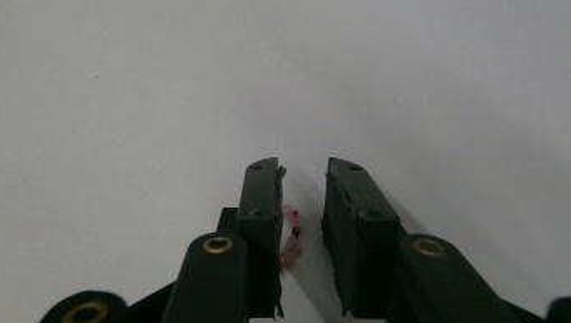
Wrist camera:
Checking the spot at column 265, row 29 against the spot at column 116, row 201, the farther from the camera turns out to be the spot at column 265, row 29.
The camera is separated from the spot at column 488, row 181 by 118mm.
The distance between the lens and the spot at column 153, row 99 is 147mm.
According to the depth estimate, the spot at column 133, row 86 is 151mm from the camera.
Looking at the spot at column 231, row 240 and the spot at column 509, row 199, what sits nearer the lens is the spot at column 231, row 240.
